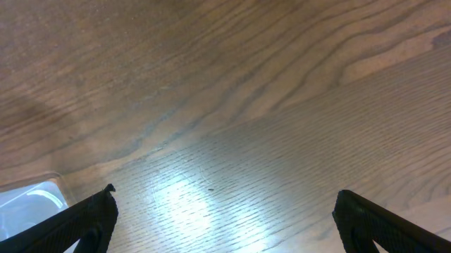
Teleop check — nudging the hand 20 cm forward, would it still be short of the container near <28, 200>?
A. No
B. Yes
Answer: A. No
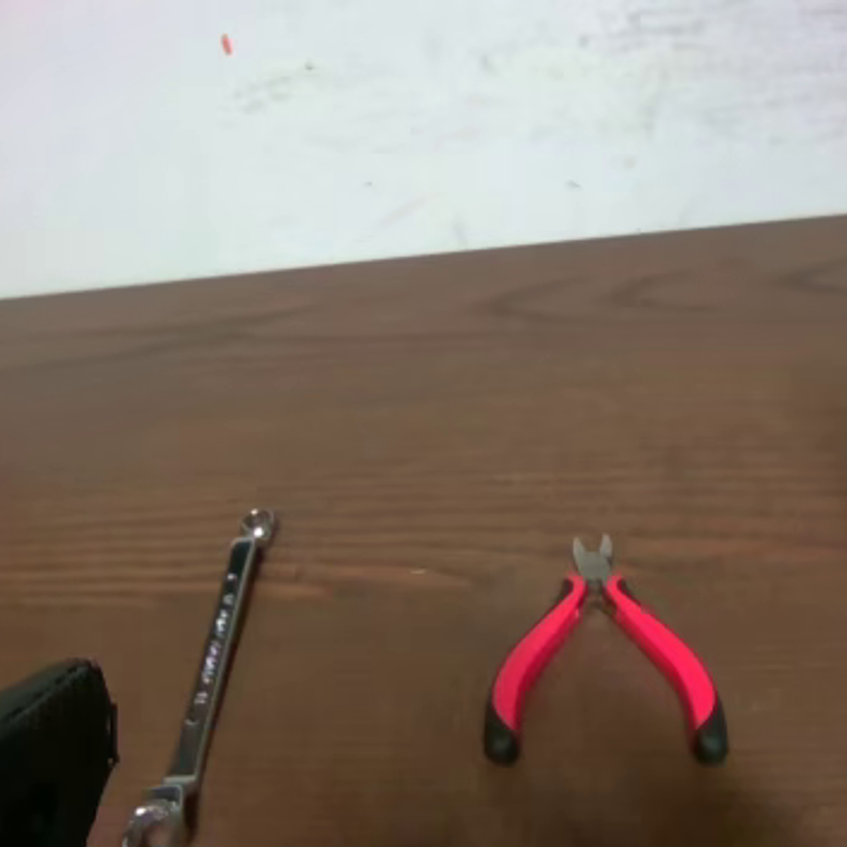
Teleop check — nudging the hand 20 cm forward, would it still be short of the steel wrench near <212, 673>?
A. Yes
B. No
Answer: B. No
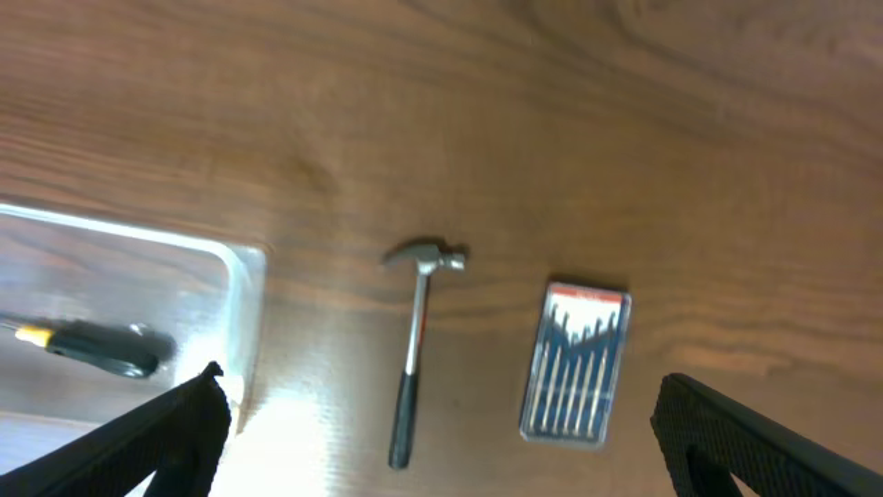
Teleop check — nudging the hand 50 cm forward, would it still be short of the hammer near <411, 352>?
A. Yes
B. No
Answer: B. No
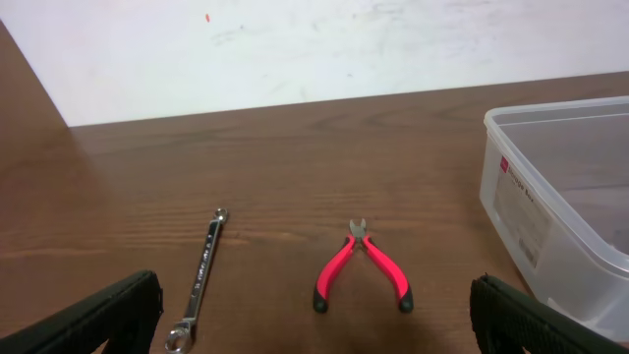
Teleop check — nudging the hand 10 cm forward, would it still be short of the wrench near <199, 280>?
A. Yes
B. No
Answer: A. Yes
